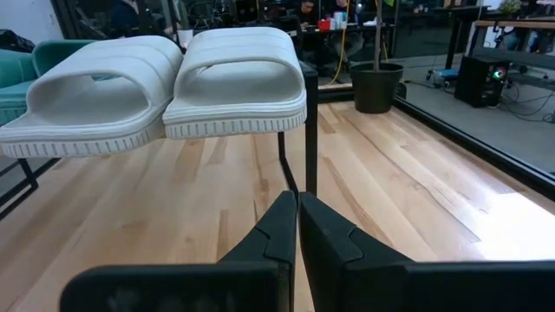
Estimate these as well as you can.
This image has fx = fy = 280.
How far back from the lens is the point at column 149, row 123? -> about 18.3cm
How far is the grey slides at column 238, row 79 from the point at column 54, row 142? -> about 12.6cm
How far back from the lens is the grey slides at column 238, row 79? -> about 22.1cm
